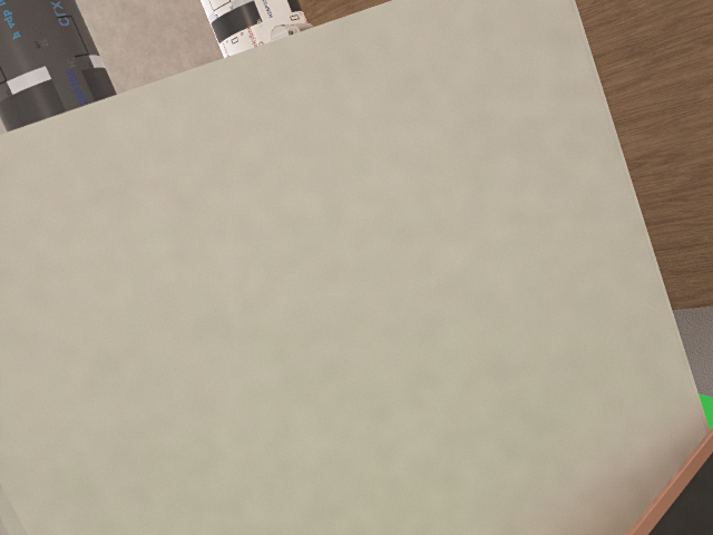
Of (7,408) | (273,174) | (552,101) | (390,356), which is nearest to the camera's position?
(7,408)

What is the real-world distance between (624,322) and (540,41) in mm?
217

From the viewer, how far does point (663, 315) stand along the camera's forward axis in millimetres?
600

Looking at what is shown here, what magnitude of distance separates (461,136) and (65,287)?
0.878ft

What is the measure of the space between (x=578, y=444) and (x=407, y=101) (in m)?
0.278

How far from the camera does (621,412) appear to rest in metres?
0.583

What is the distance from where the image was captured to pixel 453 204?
514 mm

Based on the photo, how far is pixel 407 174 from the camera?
0.498 metres

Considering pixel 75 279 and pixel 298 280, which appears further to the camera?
pixel 298 280

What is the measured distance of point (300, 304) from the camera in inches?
18.41

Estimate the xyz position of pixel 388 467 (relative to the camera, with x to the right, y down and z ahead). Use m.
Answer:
(0.020, 0.129, 0.496)

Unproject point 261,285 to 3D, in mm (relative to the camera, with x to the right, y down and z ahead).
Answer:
(-56, 11, 456)

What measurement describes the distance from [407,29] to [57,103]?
0.236 metres

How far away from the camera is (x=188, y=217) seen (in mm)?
437

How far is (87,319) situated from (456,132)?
0.262 m

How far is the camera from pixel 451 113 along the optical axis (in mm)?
512

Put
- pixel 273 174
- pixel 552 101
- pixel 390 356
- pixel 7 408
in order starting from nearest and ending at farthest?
pixel 7 408, pixel 273 174, pixel 390 356, pixel 552 101

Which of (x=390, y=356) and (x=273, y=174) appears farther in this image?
(x=390, y=356)

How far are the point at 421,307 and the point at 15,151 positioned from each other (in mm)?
258

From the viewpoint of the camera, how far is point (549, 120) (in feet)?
1.798

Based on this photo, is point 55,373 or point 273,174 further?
point 273,174

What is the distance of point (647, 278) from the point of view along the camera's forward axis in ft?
1.944

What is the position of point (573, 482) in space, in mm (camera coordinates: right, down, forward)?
(158, 157, 564)
